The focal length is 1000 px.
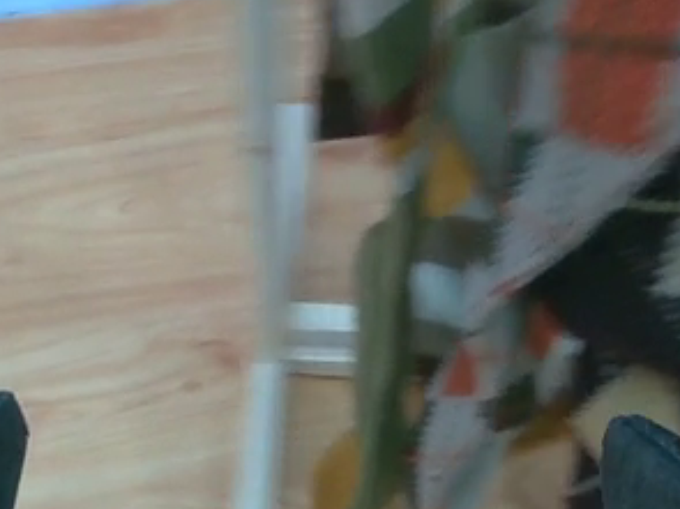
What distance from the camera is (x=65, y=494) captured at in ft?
1.316

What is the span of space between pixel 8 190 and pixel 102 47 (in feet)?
0.344

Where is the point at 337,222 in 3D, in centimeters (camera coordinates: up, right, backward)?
(1.5, -0.2, -48.4)

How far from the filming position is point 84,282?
45.9 cm

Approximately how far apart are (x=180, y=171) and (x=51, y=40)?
0.120 m

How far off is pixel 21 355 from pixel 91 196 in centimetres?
9.1

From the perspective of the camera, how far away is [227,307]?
45.4cm

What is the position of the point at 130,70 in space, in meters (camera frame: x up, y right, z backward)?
(0.098, -0.113, -0.536)

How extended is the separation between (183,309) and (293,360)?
57mm

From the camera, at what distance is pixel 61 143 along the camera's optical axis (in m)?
0.505

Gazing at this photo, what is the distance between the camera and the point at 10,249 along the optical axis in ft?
1.535

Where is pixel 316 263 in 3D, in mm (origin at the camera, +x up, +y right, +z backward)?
(-5, -11, -470)

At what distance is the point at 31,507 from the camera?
39.7 centimetres

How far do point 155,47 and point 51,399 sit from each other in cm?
21.5

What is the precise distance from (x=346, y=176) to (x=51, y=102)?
0.528 feet

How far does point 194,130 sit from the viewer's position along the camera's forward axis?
51.3cm

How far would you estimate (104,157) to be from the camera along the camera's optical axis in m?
0.500

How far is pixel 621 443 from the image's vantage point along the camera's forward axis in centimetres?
14.0

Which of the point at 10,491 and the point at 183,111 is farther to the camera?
the point at 183,111
